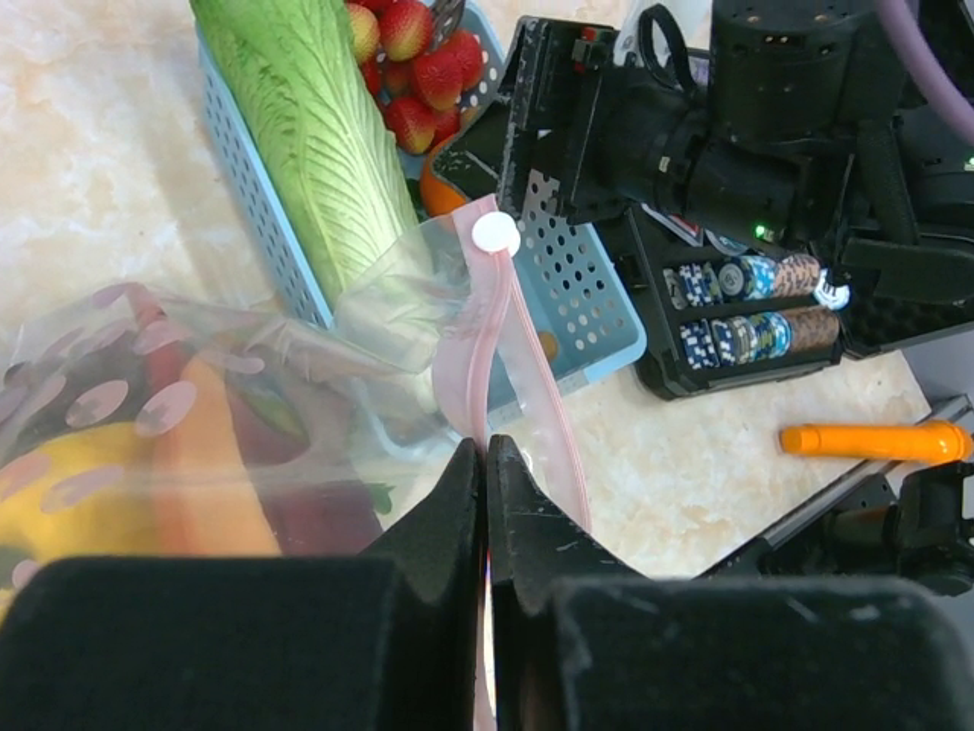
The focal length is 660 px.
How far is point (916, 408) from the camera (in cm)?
72.0
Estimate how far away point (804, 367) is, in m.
0.580
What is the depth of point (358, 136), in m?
0.363
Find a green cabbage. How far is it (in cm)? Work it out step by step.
Position in the image: (277, 41)
Opposite edges: (259, 154), (373, 102)
Size in pixels = √((373 − 259)² + (154 − 102)²) = 125 px
Actual size ≈ 7.1 cm
Depth = focal length × actual size ÷ size in pixels = 660 × 7.1 ÷ 125 = 37.5 cm
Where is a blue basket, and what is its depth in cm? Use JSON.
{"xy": [579, 303], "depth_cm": 49.1}
